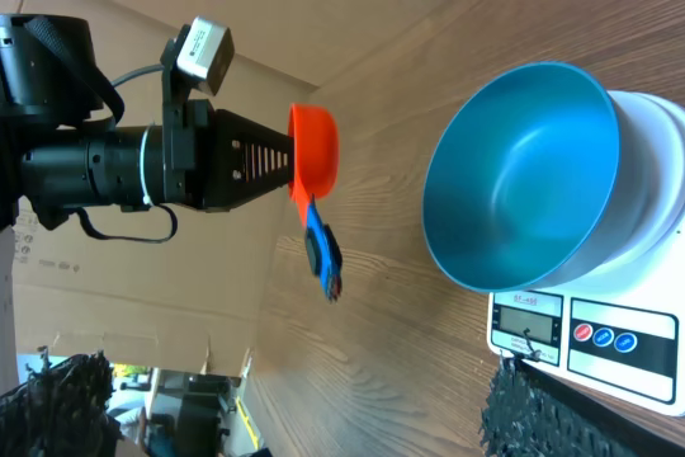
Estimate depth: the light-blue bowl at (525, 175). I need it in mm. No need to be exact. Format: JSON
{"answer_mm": 352}

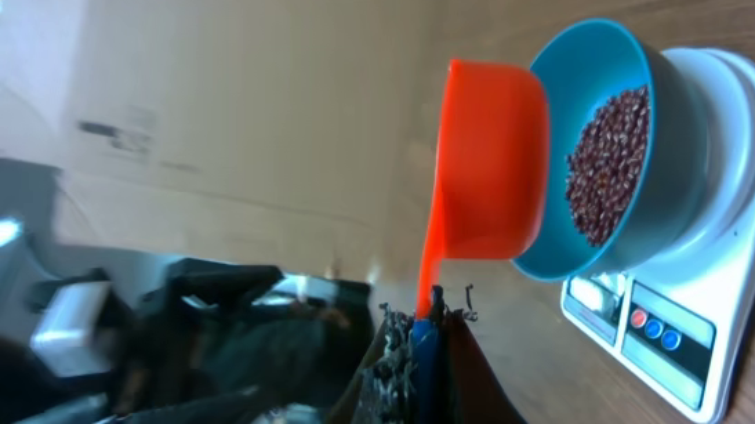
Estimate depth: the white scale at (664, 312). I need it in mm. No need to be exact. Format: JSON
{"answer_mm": 283}

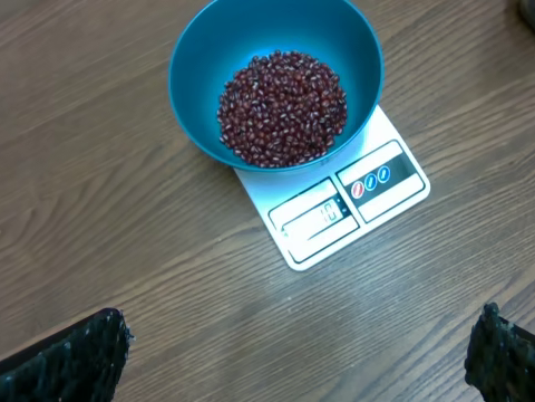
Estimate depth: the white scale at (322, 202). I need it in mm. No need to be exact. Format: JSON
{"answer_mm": 336}

